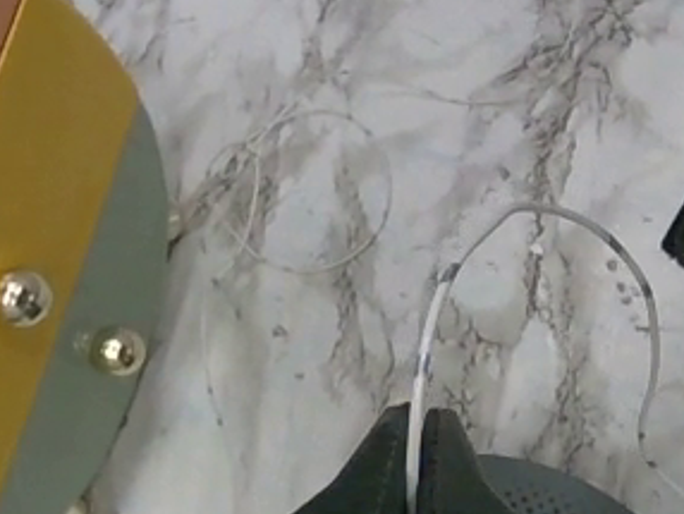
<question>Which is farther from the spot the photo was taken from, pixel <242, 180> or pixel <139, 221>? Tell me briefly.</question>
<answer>Pixel <242, 180>, by depth.</answer>
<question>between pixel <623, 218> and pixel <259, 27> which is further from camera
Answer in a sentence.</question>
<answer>That would be pixel <259, 27>.</answer>
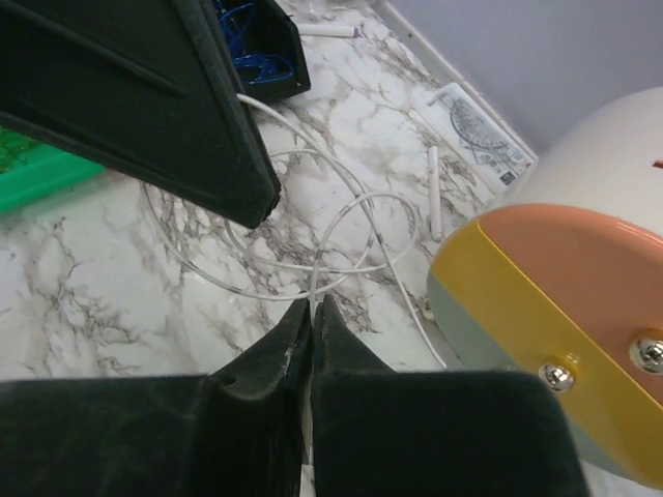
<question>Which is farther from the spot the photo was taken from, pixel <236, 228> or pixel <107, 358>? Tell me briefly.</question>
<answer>Pixel <236, 228>, by depth.</answer>
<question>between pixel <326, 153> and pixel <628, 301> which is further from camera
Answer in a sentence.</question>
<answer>That would be pixel <326, 153>.</answer>
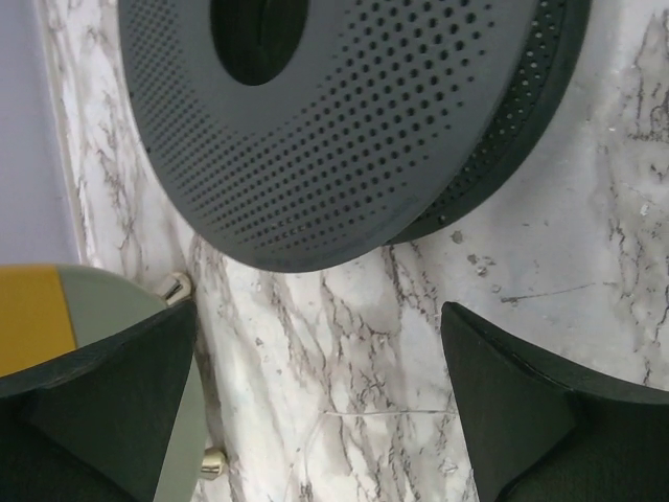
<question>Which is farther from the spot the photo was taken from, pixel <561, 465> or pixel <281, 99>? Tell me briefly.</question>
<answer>Pixel <281, 99>, by depth.</answer>
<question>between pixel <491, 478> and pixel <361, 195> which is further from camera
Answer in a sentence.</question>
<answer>That would be pixel <361, 195>.</answer>
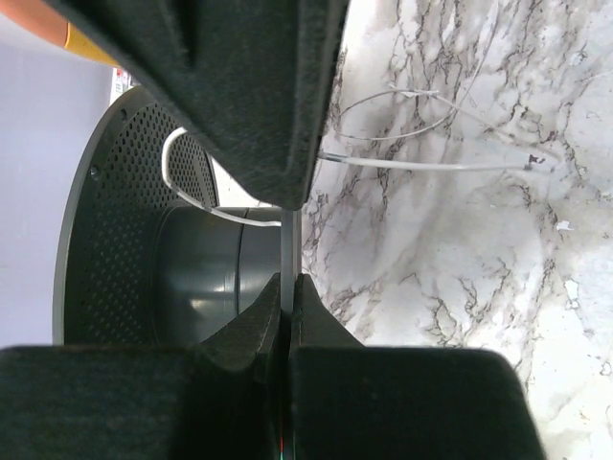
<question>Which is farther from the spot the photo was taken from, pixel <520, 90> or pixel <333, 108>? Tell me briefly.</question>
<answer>Pixel <333, 108>, by depth.</answer>
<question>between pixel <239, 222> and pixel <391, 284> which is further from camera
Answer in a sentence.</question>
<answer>That would be pixel <391, 284>.</answer>
